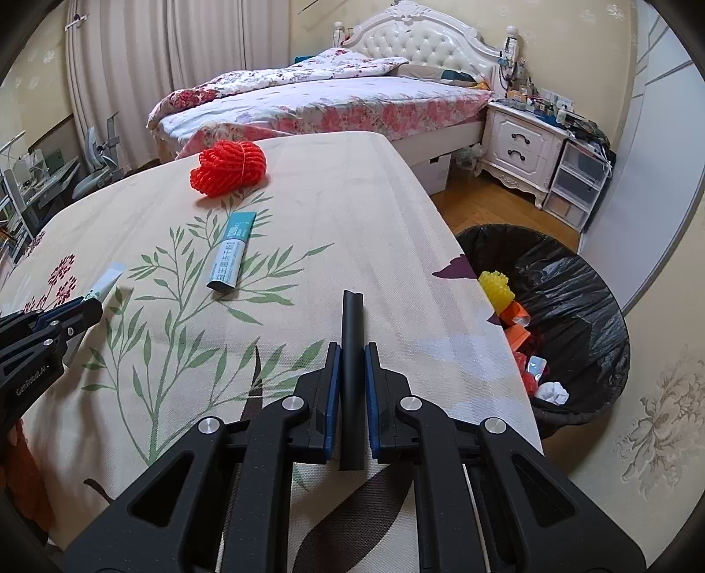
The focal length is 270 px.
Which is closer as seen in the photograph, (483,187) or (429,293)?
(429,293)

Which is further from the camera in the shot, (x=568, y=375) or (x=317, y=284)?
(x=568, y=375)

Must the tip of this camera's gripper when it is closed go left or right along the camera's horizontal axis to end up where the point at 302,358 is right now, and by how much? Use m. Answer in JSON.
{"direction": "left", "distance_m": 0.027}

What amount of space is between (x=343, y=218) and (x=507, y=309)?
9.60 inches

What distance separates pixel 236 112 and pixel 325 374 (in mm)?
797

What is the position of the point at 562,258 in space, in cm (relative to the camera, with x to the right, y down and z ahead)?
(30.4, -3.9, 30.9)

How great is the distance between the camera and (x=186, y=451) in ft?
0.171

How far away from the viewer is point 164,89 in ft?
5.329

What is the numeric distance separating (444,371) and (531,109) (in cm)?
199.0

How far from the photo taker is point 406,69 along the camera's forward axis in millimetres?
1528

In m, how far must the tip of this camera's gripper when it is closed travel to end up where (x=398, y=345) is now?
0.024

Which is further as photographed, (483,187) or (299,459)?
(483,187)

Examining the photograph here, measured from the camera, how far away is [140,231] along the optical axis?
22.0 cm

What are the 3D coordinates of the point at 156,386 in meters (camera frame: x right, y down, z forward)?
(-0.113, 0.058, 0.117)

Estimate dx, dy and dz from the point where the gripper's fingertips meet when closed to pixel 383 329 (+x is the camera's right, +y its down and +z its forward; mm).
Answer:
(15, -12, 14)

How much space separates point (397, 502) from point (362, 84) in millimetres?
1403

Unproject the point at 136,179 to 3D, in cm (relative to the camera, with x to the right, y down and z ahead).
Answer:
(-37.6, -18.2, 33.1)

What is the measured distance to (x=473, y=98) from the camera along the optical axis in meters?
1.189

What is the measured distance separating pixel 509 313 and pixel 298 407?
1.055 feet

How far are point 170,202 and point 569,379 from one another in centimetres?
52.9

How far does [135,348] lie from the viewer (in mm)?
131

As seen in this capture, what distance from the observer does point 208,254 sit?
0.189 meters

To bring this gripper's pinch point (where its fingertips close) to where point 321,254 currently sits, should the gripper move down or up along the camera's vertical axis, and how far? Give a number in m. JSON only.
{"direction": "up", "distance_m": 0.057}

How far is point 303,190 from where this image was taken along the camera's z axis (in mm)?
248

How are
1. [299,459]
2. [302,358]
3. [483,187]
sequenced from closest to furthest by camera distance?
[299,459]
[302,358]
[483,187]

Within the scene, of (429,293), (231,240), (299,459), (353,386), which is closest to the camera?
(299,459)

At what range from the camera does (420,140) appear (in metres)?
1.099
